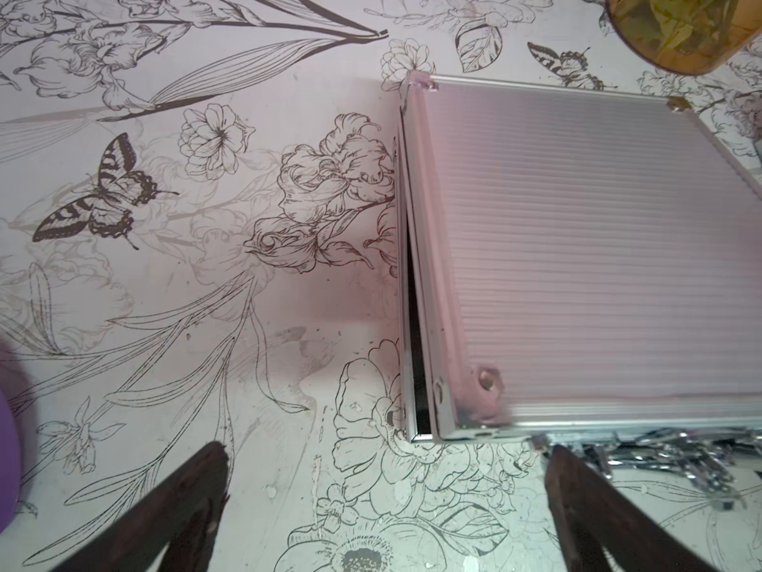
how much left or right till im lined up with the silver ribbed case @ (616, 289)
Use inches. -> right by 3.9 inches
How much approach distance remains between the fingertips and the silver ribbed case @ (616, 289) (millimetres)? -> 62 millimetres
